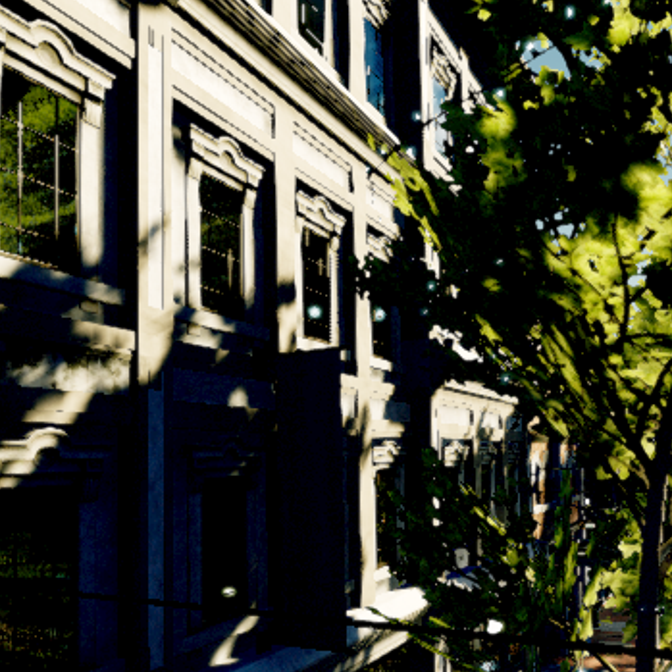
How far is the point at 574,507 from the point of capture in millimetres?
18585

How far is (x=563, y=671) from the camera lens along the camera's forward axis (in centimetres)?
435

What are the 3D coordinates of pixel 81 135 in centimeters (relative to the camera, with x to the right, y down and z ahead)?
(-194, -151, 552)

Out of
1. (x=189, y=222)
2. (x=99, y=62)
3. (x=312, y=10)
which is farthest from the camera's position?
(x=312, y=10)

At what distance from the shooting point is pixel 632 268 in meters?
3.92

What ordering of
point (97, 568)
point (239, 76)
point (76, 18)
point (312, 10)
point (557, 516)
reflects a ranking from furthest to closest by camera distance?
point (312, 10), point (239, 76), point (76, 18), point (97, 568), point (557, 516)

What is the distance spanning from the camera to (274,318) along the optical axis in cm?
700

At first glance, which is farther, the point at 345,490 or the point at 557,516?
the point at 345,490

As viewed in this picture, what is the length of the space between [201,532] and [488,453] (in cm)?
705

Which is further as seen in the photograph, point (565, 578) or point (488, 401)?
point (488, 401)

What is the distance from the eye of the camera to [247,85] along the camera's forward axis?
280 inches

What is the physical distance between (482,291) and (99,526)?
11.8ft

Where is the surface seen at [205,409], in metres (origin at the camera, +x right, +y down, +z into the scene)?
(-1.16, 0.72, 5.89)

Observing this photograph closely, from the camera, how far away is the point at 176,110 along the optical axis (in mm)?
6461

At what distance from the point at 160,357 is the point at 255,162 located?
2.80 m

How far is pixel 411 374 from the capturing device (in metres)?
9.54

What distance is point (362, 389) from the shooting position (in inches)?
325

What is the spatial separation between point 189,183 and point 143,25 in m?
1.28

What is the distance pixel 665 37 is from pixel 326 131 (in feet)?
13.8

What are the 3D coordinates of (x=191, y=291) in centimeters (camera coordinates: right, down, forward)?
(-131, -36, 622)

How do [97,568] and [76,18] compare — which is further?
[76,18]

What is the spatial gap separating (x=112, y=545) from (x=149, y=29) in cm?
441

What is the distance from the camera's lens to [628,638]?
6.47 meters
